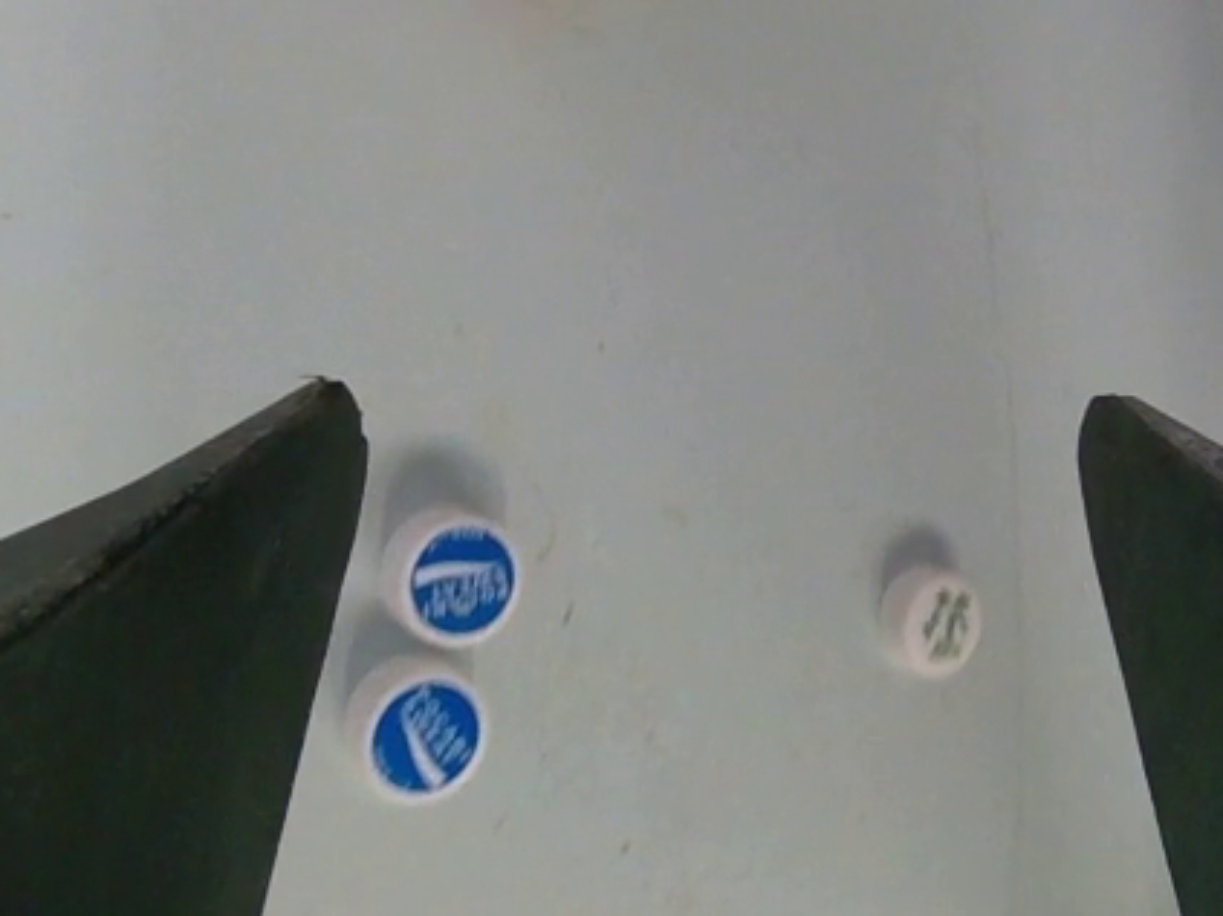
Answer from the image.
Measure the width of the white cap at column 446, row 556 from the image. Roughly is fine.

Probably around 3cm.

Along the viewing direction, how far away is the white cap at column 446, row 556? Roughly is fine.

Approximately 28cm.

